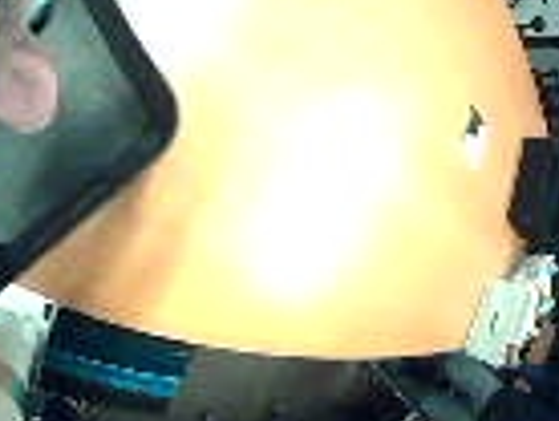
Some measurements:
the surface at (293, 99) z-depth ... 46.1cm
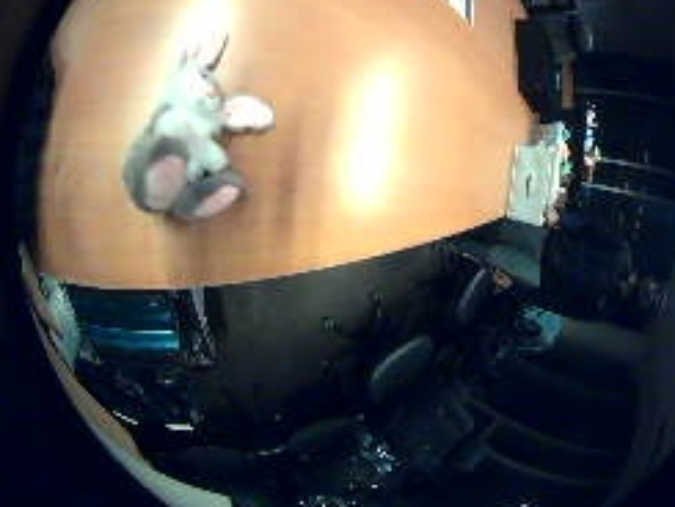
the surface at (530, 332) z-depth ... 118.6cm
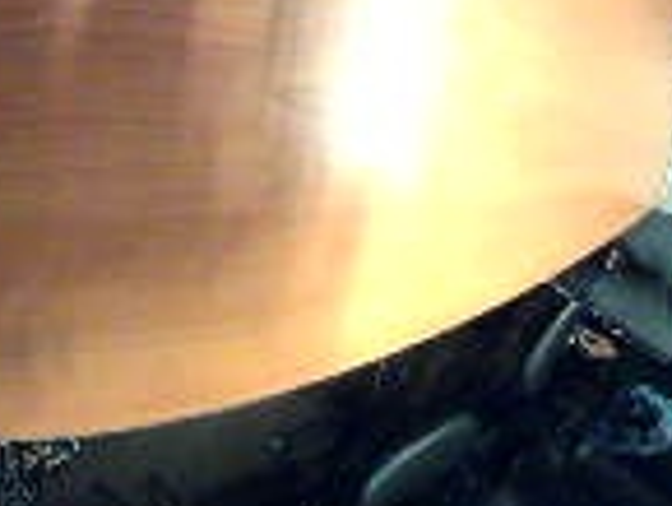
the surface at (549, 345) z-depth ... 132.5cm
